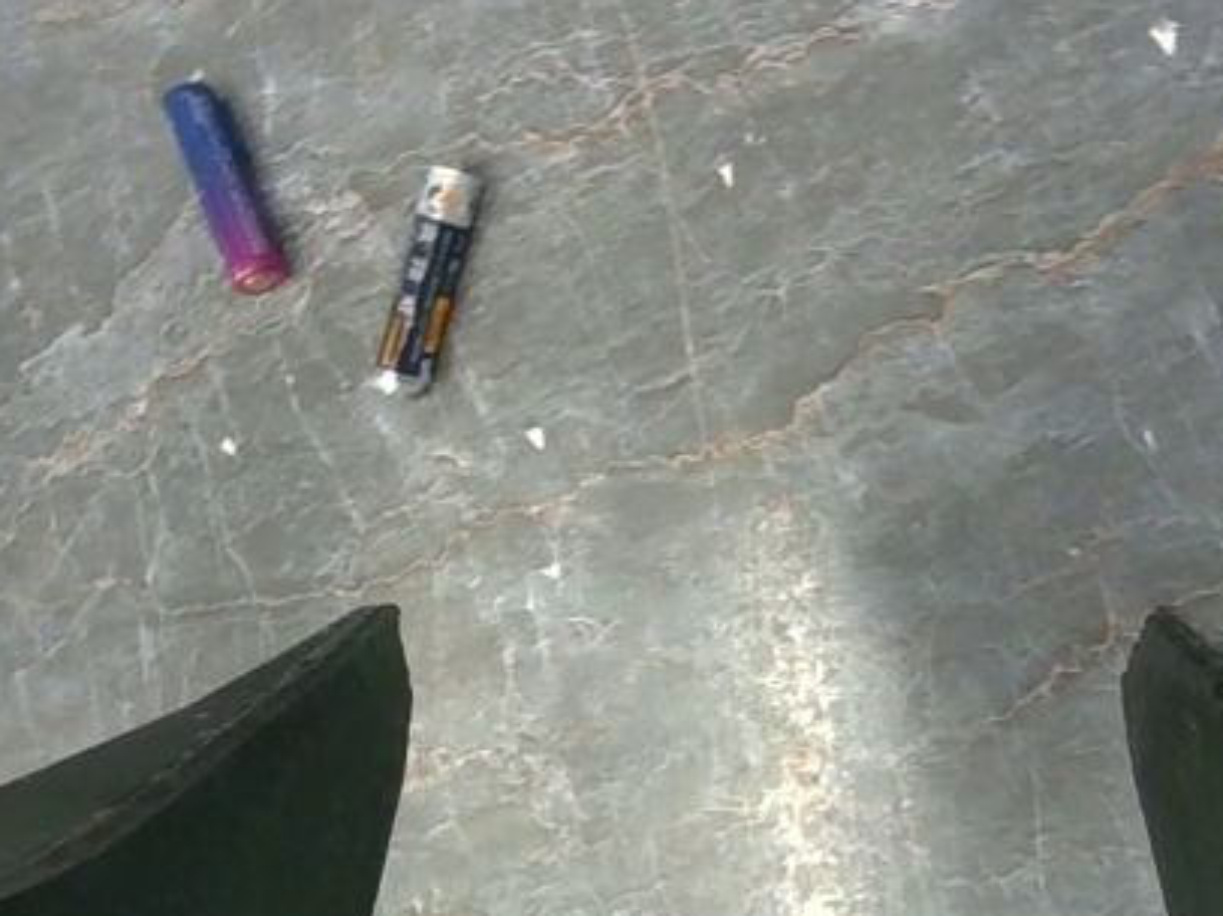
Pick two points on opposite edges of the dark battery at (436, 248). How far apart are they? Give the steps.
Actual size ≈ 4.1 cm
Opposite edges: (401, 392), (456, 170)
Apparent size = √((456 − 401)² + (392 − 170)²) = 229 px
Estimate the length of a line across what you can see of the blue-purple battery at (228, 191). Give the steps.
Actual size ≈ 4.5 cm
Opposite edges: (187, 81), (265, 290)
Apparent size = √((265 − 187)² + (290 − 81)²) = 223 px
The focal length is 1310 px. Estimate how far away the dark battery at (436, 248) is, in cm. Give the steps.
Depth = focal length × actual size ÷ apparent size = 1310 × 4.1 ÷ 229 = 23.5 cm
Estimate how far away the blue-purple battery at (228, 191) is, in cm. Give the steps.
Depth = focal length × actual size ÷ apparent size = 1310 × 4.5 ÷ 223 = 26.4 cm
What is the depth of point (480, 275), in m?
0.238
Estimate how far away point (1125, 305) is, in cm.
19.6
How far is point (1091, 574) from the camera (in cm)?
19.8
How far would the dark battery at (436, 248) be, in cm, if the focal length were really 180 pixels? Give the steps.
Depth = focal length × actual size ÷ apparent size = 180 × 4.1 ÷ 229 = 3.2 cm
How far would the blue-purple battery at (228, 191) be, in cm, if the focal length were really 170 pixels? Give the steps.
Depth = focal length × actual size ÷ apparent size = 170 × 4.5 ÷ 223 = 3.4 cm
